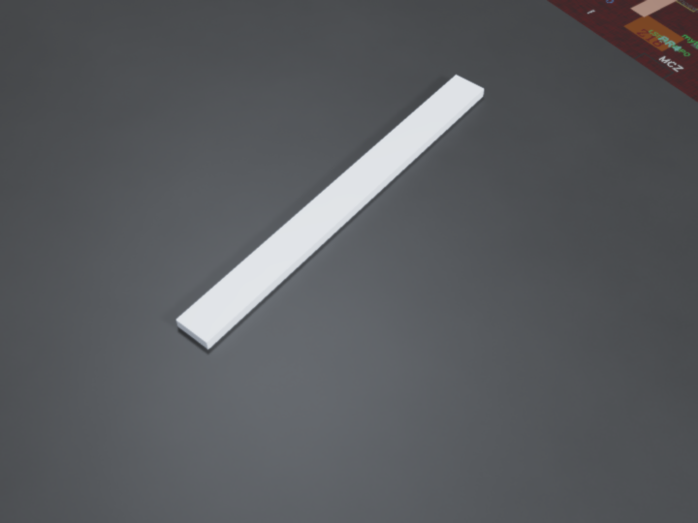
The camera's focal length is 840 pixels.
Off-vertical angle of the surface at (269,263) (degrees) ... 90 deg
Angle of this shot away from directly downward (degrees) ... 39 deg
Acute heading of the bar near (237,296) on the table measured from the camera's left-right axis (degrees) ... 51 deg
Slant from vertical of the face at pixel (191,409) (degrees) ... 90 deg
